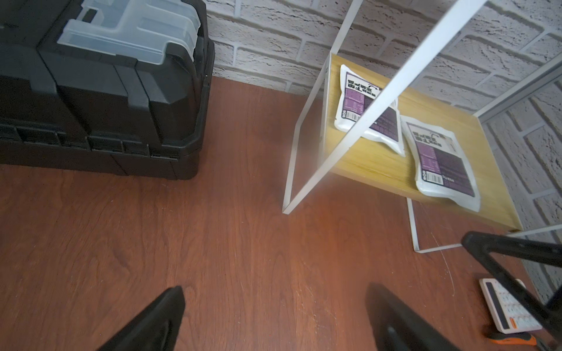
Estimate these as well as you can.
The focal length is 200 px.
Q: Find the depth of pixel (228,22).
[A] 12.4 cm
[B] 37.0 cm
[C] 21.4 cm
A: B
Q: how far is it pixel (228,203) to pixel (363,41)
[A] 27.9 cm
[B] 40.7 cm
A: B
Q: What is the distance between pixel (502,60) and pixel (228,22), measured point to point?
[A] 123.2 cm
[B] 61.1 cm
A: B
